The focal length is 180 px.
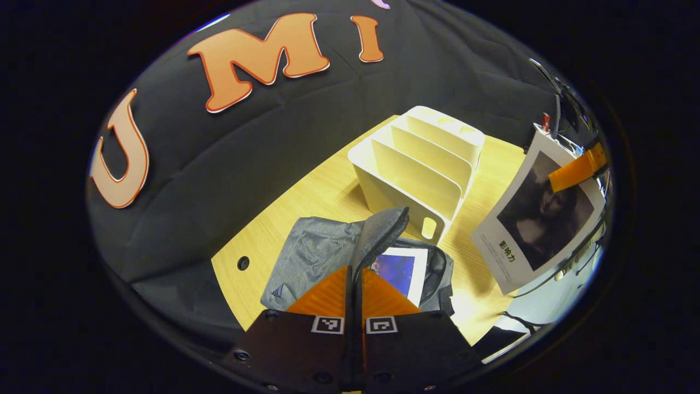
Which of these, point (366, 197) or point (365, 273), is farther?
point (366, 197)

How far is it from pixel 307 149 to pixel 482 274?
0.67 meters

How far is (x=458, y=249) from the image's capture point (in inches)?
13.48

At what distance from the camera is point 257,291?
15.11 inches

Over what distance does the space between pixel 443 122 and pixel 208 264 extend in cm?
102.1

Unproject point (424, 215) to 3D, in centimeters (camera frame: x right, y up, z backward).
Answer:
(14.0, -3.2, -30.4)

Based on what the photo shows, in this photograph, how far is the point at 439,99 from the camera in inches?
36.50

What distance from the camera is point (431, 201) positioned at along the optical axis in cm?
40.1

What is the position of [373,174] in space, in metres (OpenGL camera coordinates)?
(0.046, 0.057, -0.330)

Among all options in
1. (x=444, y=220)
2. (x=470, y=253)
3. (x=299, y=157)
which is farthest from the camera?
(x=299, y=157)

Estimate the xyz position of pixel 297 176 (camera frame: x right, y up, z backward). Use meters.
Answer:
(-0.190, 0.100, -0.620)

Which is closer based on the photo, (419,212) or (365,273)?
(365,273)

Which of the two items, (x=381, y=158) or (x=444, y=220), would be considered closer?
(x=444, y=220)

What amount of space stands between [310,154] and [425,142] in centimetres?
39.1

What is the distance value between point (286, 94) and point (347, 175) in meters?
0.36

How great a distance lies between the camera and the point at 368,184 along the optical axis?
1.238 ft

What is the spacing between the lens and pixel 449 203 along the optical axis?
354 mm

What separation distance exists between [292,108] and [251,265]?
55.2 centimetres

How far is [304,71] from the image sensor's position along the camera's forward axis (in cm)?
36.1

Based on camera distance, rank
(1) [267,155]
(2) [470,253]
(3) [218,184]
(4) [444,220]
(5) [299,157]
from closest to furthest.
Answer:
(4) [444,220] → (2) [470,253] → (3) [218,184] → (1) [267,155] → (5) [299,157]

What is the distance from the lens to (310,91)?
423 mm

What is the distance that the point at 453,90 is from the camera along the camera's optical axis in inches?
31.66

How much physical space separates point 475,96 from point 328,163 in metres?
1.11
